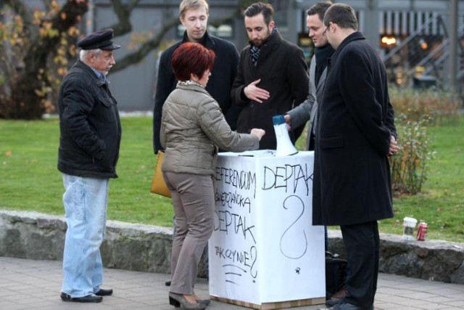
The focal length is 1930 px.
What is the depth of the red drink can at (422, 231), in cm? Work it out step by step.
Endpoints: (423, 222), (421, 241)
Real size ≈ 14.6 cm
Size in the image = √((423 - 421)² + (241 - 222)²) = 19 px
Depth = focal length · real size / size in the image = 1930 · 14.6 / 19 = 1483.1 cm
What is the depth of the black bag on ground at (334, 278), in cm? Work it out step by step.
Endpoints: (327, 251), (328, 299)
Real size ≈ 33.5 cm
Size in the image = √((328 - 327)² + (299 - 251)²) = 48 px
Depth = focal length · real size / size in the image = 1930 · 33.5 / 48 = 1347.0 cm
